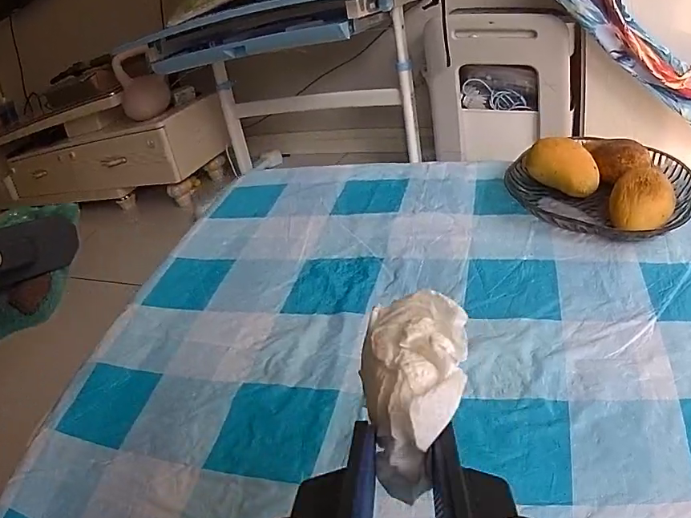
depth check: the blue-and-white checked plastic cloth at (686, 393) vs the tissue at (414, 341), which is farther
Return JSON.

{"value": "blue-and-white checked plastic cloth"}

